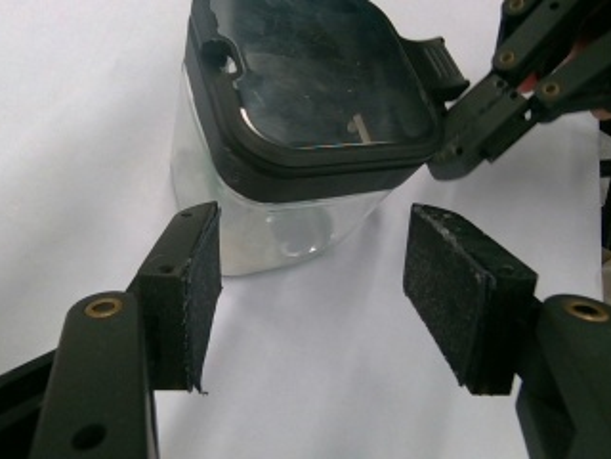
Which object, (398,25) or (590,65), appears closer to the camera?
(590,65)

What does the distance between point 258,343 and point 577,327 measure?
12.6 centimetres

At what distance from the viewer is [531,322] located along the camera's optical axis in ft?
0.240

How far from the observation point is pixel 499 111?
15.8cm

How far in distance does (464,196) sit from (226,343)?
0.549 feet

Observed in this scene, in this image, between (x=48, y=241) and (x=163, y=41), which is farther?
(x=163, y=41)

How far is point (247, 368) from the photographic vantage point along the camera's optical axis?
0.165 meters

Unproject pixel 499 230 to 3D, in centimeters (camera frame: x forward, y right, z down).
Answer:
(25.1, 11.2, 0.1)

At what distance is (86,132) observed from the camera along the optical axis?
7.31 inches

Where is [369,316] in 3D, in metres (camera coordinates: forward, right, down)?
(0.196, 0.029, 0.040)

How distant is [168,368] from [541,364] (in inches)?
2.52

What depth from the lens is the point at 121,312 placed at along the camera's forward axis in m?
0.066

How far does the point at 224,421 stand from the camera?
0.153m

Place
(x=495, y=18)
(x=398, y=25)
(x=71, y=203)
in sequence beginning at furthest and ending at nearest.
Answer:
(x=495, y=18) → (x=398, y=25) → (x=71, y=203)

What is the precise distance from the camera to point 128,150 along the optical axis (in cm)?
18.9

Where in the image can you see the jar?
[289,218]

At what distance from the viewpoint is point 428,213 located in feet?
0.322

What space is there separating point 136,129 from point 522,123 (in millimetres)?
167
